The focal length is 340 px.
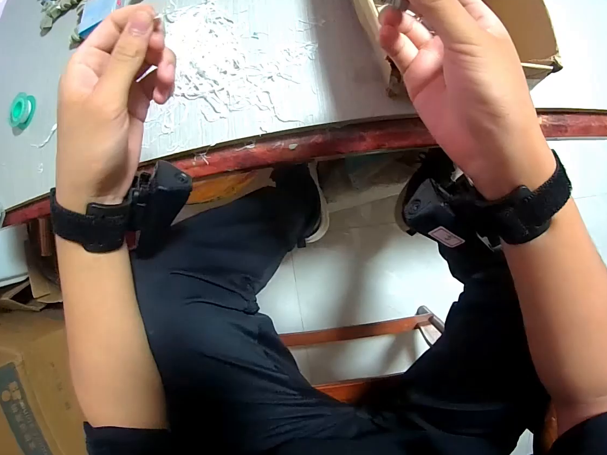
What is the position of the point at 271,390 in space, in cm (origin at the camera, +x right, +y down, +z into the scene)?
(-3.8, 17.2, 32.2)

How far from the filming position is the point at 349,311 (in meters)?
0.98

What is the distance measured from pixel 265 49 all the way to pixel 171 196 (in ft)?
0.69

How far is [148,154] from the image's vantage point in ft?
1.15

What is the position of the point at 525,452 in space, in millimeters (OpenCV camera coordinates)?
(292, 316, 304)

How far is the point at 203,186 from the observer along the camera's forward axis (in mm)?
818

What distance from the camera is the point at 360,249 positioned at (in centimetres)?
97.1

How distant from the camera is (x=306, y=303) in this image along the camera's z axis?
3.217ft

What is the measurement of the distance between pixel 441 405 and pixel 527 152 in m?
0.28

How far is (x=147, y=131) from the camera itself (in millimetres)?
347

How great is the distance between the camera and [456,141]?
0.570 ft

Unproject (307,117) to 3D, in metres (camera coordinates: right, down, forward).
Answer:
(0.002, -0.113, 0.332)

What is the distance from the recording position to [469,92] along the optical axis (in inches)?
5.59

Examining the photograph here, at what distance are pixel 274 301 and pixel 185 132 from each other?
639 millimetres

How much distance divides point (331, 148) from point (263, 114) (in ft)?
0.27

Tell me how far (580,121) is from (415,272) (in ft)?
2.25

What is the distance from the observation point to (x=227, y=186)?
2.851 ft

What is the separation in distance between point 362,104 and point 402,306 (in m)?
0.74
